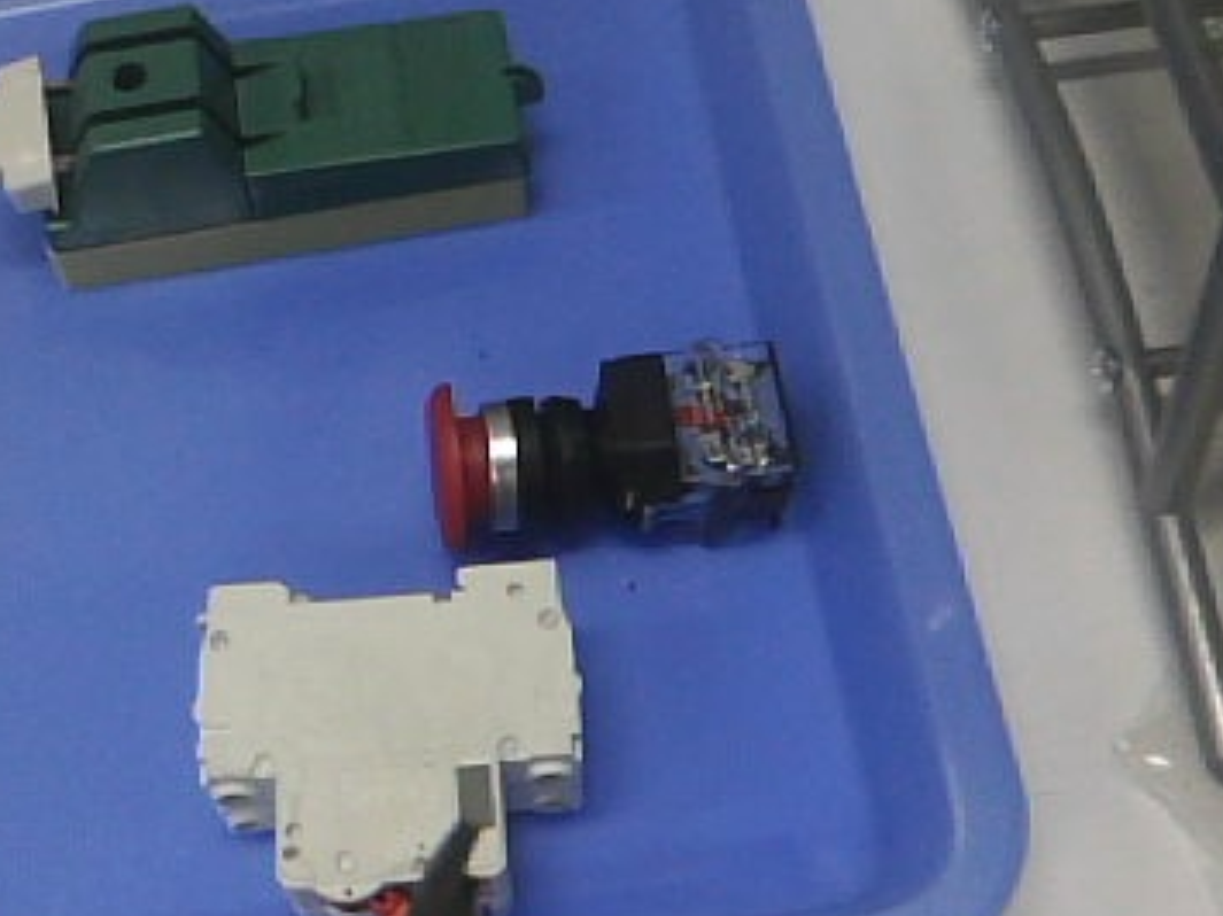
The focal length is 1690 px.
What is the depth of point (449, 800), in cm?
32.7
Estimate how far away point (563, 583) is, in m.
0.383
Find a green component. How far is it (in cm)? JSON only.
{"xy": [346, 136], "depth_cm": 40.4}
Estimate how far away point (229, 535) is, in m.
0.397
